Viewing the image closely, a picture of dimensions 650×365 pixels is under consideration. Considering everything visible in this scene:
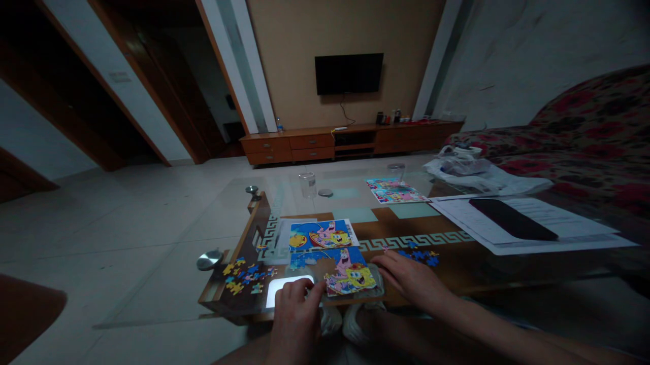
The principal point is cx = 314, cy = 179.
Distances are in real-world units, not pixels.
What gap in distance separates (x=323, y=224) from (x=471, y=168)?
0.578 metres

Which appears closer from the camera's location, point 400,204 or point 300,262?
point 300,262

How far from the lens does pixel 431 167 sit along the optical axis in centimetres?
67.7

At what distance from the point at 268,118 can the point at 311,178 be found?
1623mm

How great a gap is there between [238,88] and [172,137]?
1132 millimetres

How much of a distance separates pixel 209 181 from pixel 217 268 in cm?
159.0

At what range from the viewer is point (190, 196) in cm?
141.1

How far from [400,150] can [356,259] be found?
75.68 inches

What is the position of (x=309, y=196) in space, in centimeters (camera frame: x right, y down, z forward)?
(-1.9, 8.1, 58.6)

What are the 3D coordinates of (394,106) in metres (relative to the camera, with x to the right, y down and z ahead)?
(0.975, -1.200, 1.940)

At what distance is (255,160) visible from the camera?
5.690ft

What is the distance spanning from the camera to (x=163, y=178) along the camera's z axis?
181.5cm

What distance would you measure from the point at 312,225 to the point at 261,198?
0.391 m

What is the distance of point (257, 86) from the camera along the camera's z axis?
156.4 centimetres

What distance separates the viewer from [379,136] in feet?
5.504

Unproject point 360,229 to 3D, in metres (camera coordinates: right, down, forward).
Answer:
(0.231, 0.328, 0.788)

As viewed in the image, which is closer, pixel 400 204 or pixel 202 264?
pixel 202 264

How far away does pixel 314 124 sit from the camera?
1.903 meters

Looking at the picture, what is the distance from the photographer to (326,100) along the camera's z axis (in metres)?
1.770

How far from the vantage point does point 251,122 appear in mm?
1761
